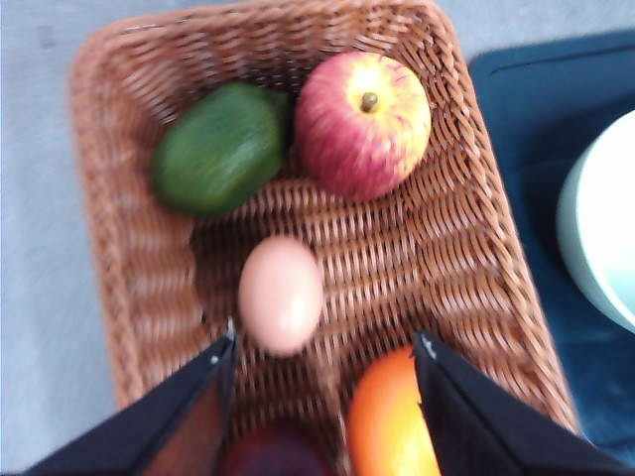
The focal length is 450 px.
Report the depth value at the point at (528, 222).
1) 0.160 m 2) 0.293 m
2
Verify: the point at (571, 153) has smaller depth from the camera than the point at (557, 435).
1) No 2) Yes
1
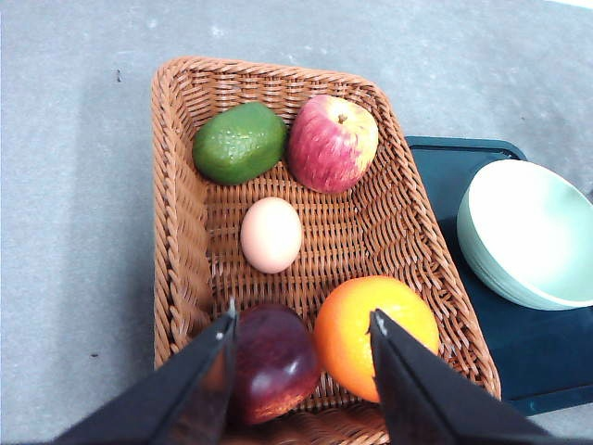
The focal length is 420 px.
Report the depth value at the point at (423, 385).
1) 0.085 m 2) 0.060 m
1
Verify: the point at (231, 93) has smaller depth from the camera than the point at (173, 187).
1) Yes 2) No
2
